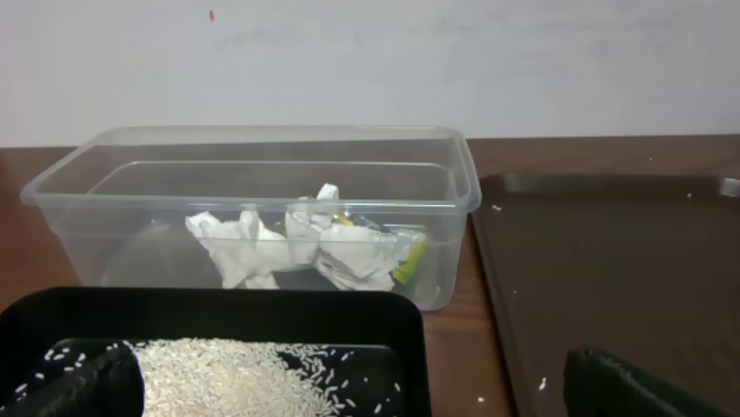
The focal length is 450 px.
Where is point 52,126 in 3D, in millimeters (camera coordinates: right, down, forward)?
(-447, -116, 611)

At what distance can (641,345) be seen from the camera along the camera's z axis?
0.307 m

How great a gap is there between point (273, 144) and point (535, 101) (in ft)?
1.187

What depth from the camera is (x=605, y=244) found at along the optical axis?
0.405 meters

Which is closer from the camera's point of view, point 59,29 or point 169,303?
point 169,303

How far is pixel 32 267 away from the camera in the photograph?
0.391m

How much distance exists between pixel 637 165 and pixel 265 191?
42.6 cm

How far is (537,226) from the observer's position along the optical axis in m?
0.430

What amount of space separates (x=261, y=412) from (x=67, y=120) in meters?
0.553

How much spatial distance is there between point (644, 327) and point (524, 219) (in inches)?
5.81

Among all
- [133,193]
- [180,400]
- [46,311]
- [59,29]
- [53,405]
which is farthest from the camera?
[59,29]

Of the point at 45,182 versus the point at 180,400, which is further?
the point at 45,182

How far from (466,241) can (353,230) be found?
0.153 m

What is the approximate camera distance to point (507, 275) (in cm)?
37.1

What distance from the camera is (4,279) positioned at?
376mm

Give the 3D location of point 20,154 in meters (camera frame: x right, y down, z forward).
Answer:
(-0.491, -0.076, 0.607)

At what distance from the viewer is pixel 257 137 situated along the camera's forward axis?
407 millimetres

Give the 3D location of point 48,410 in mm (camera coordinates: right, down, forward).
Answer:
(-48, 30, 65)

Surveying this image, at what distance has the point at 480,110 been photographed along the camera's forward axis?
1.962 feet

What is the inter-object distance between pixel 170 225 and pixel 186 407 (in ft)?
0.387

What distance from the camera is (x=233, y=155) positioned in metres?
0.414

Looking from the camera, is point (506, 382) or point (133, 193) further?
point (133, 193)

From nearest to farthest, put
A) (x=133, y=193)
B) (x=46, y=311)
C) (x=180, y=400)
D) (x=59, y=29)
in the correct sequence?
1. (x=180, y=400)
2. (x=46, y=311)
3. (x=133, y=193)
4. (x=59, y=29)
